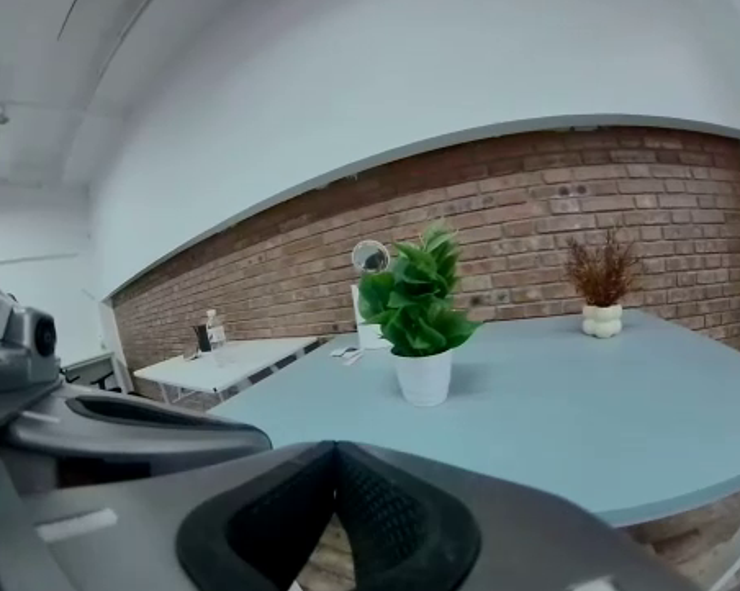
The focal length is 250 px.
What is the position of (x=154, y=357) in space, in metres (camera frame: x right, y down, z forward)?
(-2.093, 0.571, 1.827)

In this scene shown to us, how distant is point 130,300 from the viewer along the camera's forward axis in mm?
1903

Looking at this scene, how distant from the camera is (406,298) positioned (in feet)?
1.13

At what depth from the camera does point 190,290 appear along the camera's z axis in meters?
1.44

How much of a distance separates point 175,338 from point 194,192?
1183 mm

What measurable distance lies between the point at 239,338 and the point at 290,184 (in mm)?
915

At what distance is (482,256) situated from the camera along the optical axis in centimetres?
86.8

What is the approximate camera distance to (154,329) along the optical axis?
5.732 feet

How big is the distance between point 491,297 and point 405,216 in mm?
435

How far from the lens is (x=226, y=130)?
1024mm

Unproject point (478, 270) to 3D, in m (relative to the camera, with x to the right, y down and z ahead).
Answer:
(0.393, -0.092, 0.878)

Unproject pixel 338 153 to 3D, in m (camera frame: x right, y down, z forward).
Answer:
(-0.107, -0.537, 0.870)

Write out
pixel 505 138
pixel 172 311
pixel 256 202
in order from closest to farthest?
pixel 505 138, pixel 256 202, pixel 172 311

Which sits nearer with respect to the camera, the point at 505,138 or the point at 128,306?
the point at 505,138

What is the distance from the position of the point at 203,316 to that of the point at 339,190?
1207 mm

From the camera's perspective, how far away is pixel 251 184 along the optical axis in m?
1.01

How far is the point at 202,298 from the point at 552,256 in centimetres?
184.8

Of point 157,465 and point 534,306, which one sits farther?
point 534,306

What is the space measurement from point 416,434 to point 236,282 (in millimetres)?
1288

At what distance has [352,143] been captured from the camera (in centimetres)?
84.8

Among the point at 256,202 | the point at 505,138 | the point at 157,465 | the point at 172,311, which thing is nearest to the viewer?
the point at 157,465

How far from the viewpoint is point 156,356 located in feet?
5.91
